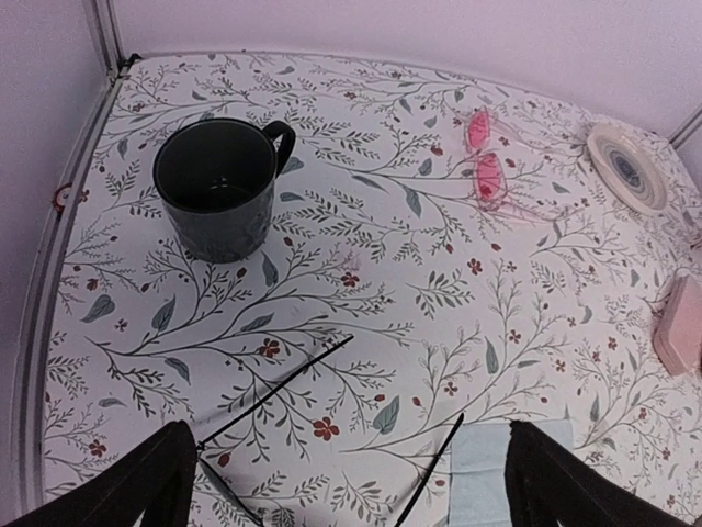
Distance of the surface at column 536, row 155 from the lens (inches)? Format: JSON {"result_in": 18.1}
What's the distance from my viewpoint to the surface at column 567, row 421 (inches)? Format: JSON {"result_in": 11.6}
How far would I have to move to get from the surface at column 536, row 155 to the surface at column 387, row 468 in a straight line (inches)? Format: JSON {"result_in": 17.0}
